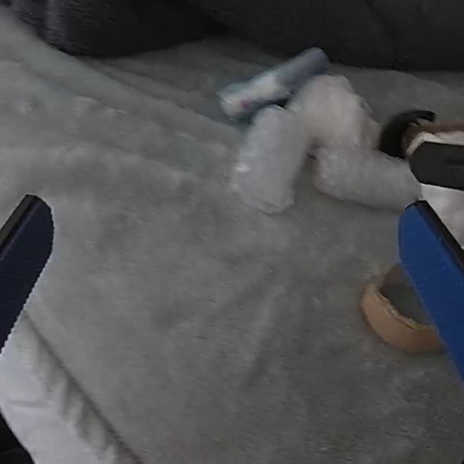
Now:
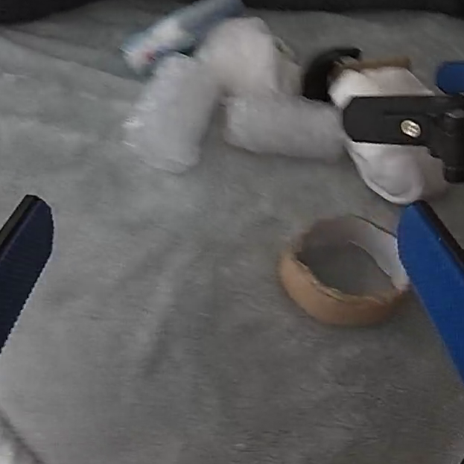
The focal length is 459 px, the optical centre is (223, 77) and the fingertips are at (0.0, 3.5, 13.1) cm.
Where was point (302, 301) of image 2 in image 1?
[380, 329]
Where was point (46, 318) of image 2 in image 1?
[156, 336]
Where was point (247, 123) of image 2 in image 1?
[338, 174]
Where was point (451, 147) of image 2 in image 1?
out of view
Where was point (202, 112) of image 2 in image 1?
[296, 161]
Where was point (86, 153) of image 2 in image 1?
[189, 189]
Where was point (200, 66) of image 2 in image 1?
[295, 119]
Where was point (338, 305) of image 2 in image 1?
[412, 333]
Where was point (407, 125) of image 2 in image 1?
out of view
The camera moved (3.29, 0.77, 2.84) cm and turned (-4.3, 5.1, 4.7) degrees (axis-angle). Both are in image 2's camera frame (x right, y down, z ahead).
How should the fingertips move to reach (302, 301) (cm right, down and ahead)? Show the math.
Same point in image 1: (380, 329)
Lens distortion: too large to triangulate
Depth ~ 16.1 cm
Right of the camera ~ 3.1 cm
Down from the camera ~ 8.7 cm
Offset = (right, down, depth) - fingertips = (3.1, 8.7, 16.1) - (0.0, 3.5, 13.1) = (3.1, 5.2, 3.0) cm
Would the fingertips close on that exact spot? no
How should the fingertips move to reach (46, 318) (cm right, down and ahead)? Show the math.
Same point in image 1: (156, 336)
Lens distortion: too large to triangulate
Depth ~ 15.1 cm
Right of the camera ~ -6.9 cm
Down from the camera ~ 9.4 cm
Offset = (right, down, depth) - fingertips = (-6.9, 9.4, 15.1) - (0.0, 3.5, 13.1) = (-6.9, 5.9, 2.0) cm
Would the fingertips close on that exact spot? no
